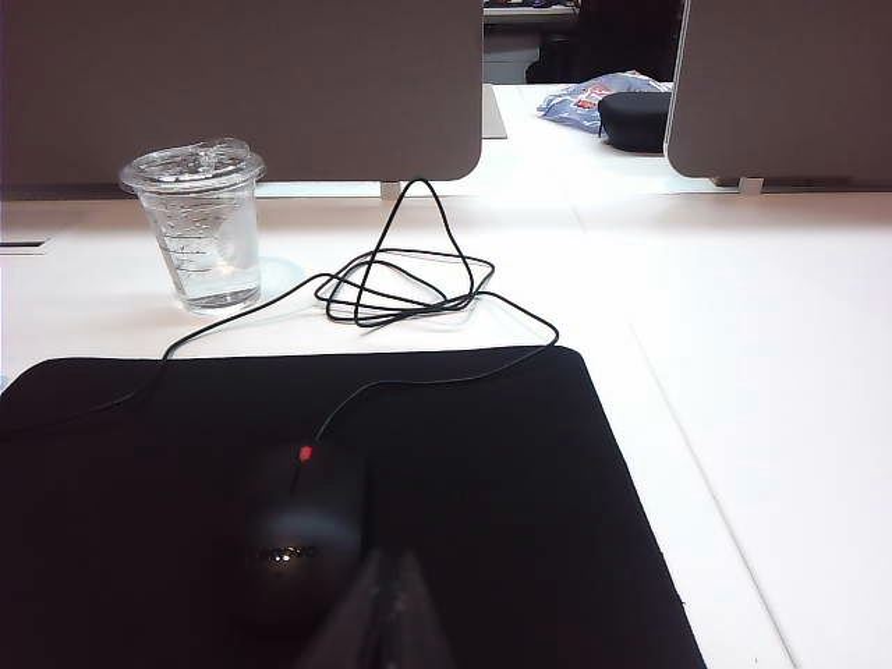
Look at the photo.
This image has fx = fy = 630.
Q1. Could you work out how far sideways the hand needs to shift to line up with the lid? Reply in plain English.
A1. Around 182 millimetres to the left.

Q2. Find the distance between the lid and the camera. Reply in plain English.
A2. About 450 millimetres from the camera.

